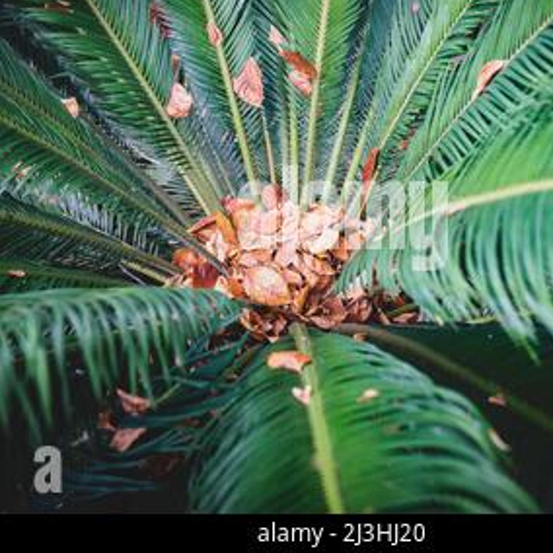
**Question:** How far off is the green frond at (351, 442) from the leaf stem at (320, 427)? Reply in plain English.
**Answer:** Best guess: 1.4 inches.

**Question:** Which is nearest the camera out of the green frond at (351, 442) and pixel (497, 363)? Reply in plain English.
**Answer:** The nearer one is the green frond at (351, 442).

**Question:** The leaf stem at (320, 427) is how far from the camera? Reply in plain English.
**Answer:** Maybe 23.0 inches.

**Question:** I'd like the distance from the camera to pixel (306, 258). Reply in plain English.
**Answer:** 37.7 inches from the camera.

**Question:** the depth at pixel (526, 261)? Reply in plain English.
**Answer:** 22.1 inches.

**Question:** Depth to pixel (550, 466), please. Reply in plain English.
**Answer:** Looks like 24.0 inches.

